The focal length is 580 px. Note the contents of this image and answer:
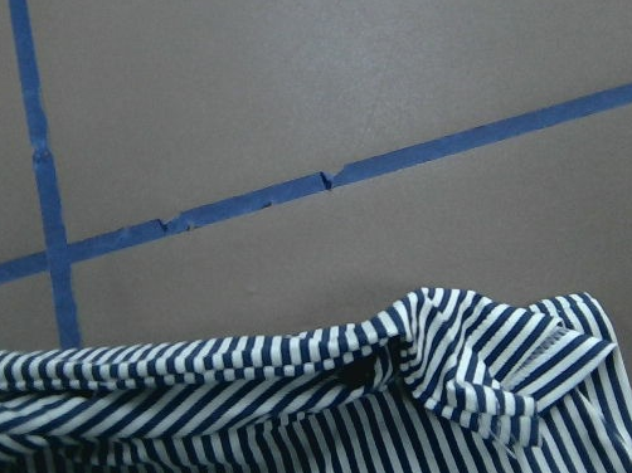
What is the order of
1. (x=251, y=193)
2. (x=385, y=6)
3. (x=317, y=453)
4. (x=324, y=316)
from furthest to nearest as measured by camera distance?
1. (x=385, y=6)
2. (x=251, y=193)
3. (x=324, y=316)
4. (x=317, y=453)

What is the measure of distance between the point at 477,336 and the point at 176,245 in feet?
0.437

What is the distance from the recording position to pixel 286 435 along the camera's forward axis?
224mm

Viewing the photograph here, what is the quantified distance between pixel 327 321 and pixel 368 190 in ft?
0.208

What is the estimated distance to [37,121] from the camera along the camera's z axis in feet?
0.932

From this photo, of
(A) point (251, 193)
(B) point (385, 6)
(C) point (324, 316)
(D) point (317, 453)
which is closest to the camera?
(D) point (317, 453)

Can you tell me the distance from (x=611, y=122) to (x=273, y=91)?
0.527ft

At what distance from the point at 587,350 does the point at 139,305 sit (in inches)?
7.17

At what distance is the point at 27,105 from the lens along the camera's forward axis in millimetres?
287

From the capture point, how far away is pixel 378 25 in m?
0.300

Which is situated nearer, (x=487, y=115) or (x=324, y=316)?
(x=324, y=316)

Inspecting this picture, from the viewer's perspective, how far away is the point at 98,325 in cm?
24.7

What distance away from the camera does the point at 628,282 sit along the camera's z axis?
0.818ft

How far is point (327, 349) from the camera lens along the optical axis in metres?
0.223

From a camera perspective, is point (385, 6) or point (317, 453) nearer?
point (317, 453)

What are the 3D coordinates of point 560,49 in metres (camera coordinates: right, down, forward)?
(0.122, -0.093, 0.292)

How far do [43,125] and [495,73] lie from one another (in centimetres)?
22.5

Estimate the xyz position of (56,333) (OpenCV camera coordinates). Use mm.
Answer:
(-111, 42, 246)

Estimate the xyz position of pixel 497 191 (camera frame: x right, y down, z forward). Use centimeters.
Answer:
(8.2, -2.0, 26.5)

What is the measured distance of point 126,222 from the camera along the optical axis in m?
0.264

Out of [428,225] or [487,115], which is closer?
[428,225]

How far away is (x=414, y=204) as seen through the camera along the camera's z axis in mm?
262

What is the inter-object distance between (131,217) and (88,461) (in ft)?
0.344
